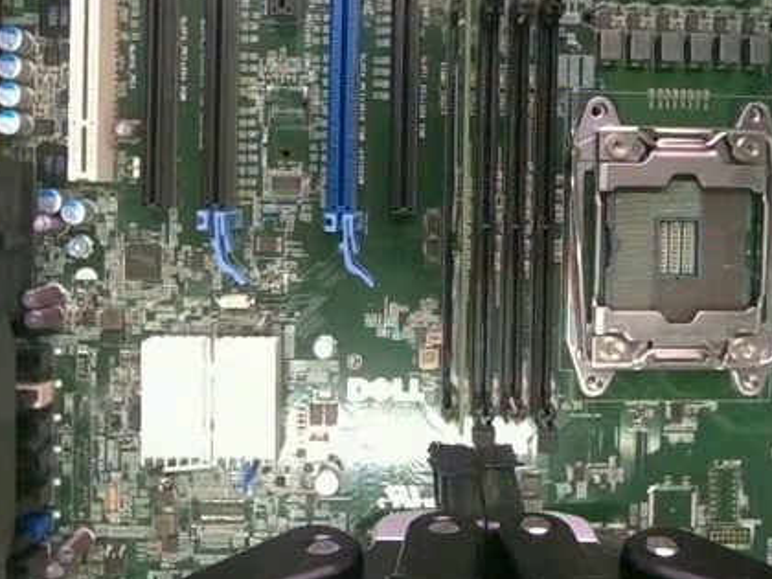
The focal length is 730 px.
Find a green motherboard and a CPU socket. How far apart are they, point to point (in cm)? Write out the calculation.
Green motherboard: pixel (315, 302), depth: about 24.8 cm
CPU socket: pixel (677, 238), depth: about 25.1 cm
Gap across the image: about 12.7 cm
Depth gap = 25.1 - 24.8 = 0.3 cm
Distance = sqrt(gap across the image^2 + depth gap^2) = sqrt(12.7^2 + 0.3^2) = 12.7 cm
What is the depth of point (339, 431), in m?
0.25
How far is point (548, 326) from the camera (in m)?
0.25
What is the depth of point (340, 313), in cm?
24.8
